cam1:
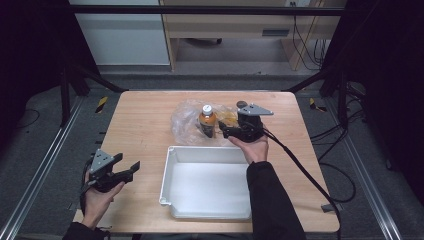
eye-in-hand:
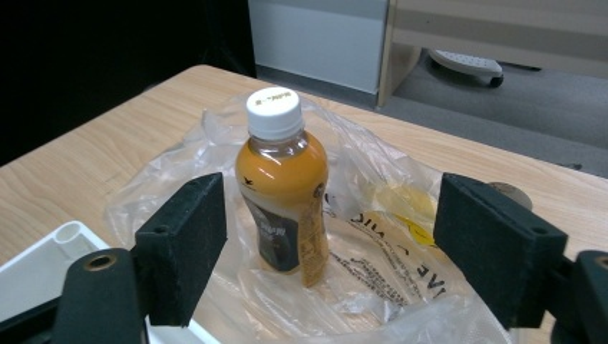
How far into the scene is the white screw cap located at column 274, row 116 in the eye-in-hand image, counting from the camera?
6.3 in
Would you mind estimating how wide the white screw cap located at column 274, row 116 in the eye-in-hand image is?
1.1 in
